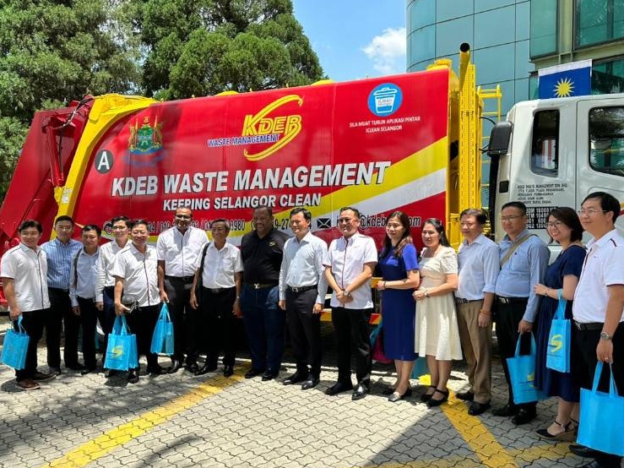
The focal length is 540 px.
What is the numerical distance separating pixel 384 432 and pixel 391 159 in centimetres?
272

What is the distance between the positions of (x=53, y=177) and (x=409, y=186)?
4857 millimetres

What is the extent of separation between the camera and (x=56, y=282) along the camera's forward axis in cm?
607

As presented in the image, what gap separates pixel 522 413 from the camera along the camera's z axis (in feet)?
14.0

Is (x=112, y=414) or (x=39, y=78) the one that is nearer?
(x=112, y=414)

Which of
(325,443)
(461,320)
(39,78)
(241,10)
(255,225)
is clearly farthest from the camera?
(241,10)

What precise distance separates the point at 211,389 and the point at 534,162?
3952mm

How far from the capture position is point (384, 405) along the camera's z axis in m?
4.77

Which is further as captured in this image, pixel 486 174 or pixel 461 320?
pixel 486 174

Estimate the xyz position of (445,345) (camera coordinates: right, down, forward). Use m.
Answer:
(1.16, 0.97, 4.60)

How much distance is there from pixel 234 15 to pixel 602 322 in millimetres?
13650

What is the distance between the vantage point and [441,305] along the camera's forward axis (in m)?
4.67

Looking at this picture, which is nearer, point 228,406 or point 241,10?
point 228,406

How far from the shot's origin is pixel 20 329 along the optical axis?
5.47 m

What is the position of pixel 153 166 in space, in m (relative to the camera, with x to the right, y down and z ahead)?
(-1.97, -0.83, 6.76)

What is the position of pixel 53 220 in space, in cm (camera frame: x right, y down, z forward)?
(-363, -19, 766)

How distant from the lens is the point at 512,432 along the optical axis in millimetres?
4122

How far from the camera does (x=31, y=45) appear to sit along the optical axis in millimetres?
10758

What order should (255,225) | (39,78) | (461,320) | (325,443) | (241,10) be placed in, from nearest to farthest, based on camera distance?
1. (325,443)
2. (461,320)
3. (255,225)
4. (39,78)
5. (241,10)

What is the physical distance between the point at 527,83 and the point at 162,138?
1566 cm

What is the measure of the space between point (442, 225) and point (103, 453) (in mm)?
3594

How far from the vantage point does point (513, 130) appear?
5.37m

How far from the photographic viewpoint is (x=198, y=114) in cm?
656
